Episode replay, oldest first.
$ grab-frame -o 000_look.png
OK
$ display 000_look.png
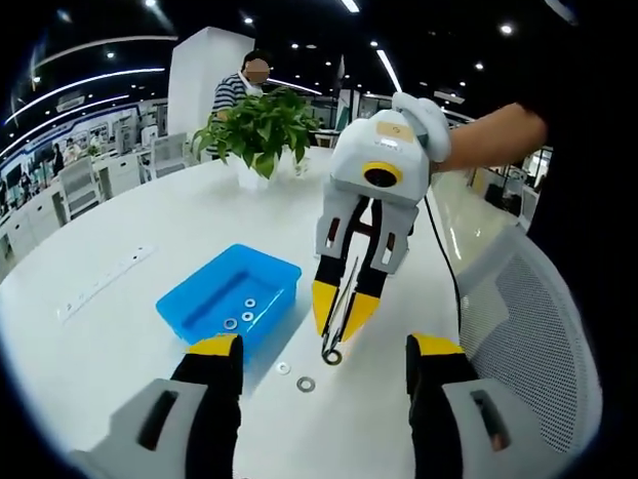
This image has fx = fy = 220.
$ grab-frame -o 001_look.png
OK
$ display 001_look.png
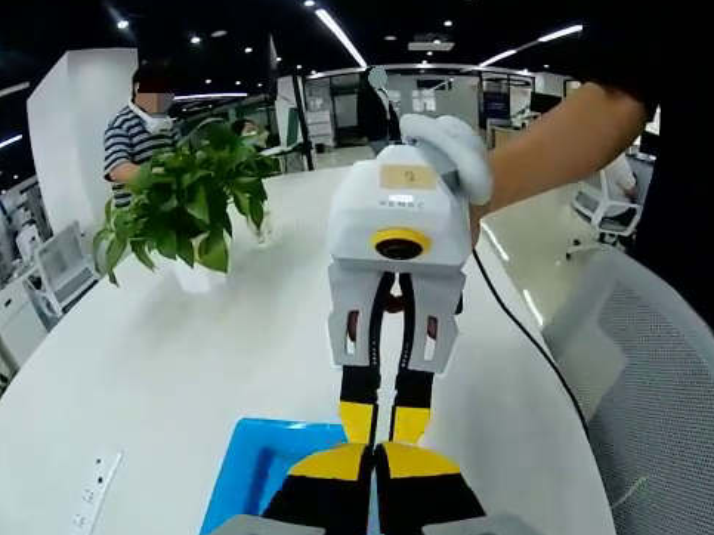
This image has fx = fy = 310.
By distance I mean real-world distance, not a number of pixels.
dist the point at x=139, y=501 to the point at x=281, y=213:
92.5 centimeters
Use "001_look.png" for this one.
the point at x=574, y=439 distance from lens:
23.9 centimeters
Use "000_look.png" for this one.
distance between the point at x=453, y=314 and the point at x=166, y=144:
275.7 centimeters
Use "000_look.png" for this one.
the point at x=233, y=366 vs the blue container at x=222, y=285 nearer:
the point at x=233, y=366
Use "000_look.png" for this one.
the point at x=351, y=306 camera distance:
16.8 centimeters
